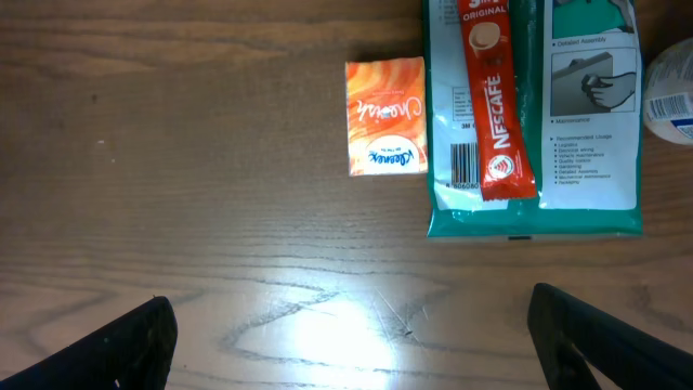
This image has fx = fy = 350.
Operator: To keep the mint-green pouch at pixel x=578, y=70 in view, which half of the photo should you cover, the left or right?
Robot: Left.
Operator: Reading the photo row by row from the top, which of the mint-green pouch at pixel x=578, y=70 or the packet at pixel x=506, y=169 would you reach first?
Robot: The mint-green pouch.
